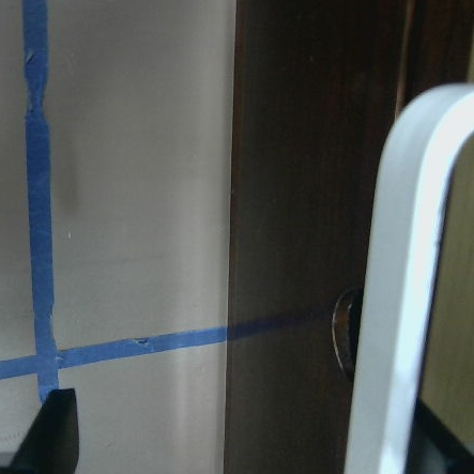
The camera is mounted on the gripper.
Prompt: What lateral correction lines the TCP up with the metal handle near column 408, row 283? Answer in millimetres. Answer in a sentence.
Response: To be in line with the metal handle near column 408, row 283, the fingertips should slide 42 millimetres to the right.

